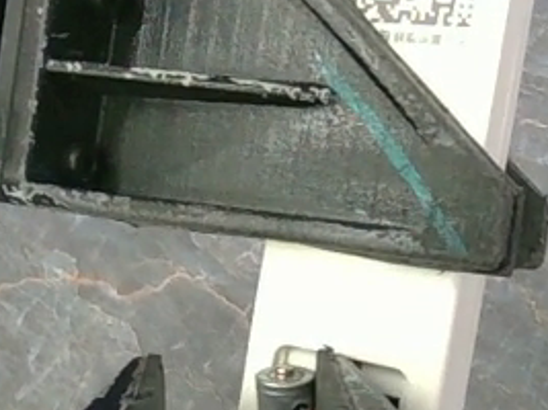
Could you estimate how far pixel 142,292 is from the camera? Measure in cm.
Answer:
49 centimetres
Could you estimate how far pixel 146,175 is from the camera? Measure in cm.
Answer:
16 centimetres
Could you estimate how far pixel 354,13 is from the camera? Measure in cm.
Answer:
14 centimetres
